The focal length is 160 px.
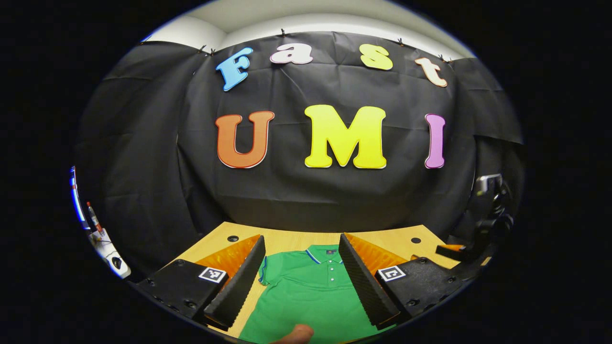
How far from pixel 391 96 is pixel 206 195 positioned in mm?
1088

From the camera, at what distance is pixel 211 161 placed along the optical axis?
65.9 centimetres

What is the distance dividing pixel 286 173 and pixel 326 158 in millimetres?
183

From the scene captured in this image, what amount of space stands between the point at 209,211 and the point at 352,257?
32.85 inches

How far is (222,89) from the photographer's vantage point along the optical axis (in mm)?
647

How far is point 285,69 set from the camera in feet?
1.94

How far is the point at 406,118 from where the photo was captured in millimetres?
552

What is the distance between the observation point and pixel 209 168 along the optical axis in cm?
65.5

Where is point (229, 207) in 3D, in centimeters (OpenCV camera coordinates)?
(-37.8, 18.1, 68.2)

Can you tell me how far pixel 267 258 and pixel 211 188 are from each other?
47.0cm

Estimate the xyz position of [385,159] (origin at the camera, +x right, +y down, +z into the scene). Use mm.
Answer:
(346, -77, 590)

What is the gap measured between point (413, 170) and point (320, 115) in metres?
0.51

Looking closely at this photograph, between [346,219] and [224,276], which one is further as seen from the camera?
[346,219]

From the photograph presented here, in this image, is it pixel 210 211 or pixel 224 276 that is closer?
pixel 224 276

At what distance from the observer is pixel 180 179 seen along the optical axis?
2.010 feet

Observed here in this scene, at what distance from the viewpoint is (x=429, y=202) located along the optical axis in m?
0.59

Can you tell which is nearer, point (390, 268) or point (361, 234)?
point (390, 268)

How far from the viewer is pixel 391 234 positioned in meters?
0.59

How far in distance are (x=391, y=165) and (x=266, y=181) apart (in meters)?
0.56

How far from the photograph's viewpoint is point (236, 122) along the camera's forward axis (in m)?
0.65

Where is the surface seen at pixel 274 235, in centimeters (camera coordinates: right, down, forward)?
(-13.8, 31.2, 63.8)
